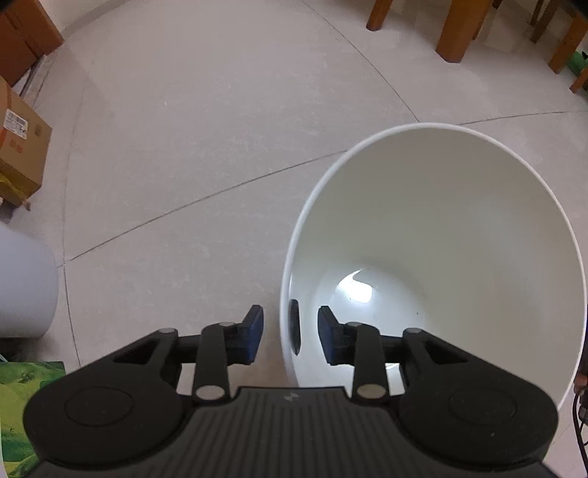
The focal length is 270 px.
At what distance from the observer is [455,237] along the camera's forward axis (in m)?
0.213

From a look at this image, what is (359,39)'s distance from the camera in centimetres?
56.8

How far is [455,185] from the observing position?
18.2 cm

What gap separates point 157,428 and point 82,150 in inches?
28.33

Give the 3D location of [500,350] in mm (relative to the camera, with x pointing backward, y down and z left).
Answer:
(-183, 92, -180)

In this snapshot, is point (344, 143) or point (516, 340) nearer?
point (516, 340)

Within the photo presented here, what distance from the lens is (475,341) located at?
208mm

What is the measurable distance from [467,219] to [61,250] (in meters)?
0.666

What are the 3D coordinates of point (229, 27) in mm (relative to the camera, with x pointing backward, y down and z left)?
(-617, -637, 190)

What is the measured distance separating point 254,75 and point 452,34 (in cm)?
50.9

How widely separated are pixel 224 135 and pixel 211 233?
19.1 cm

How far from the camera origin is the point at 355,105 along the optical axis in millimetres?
487

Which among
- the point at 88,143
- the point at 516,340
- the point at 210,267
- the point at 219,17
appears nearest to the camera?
the point at 516,340

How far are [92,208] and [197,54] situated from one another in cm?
46.7

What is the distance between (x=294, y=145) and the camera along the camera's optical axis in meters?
0.460

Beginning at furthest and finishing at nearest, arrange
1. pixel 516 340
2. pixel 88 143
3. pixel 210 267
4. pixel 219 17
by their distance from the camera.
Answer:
pixel 219 17 → pixel 88 143 → pixel 210 267 → pixel 516 340

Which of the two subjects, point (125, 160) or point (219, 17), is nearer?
point (125, 160)

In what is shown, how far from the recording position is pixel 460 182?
0.587 ft

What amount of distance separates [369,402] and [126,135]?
648 millimetres

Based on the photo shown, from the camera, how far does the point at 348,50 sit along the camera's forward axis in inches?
21.61

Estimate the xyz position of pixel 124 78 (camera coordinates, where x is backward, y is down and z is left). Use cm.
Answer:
(-58.0, -47.5, 48.5)

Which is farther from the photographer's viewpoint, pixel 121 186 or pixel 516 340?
pixel 121 186

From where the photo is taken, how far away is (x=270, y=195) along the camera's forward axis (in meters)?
0.430
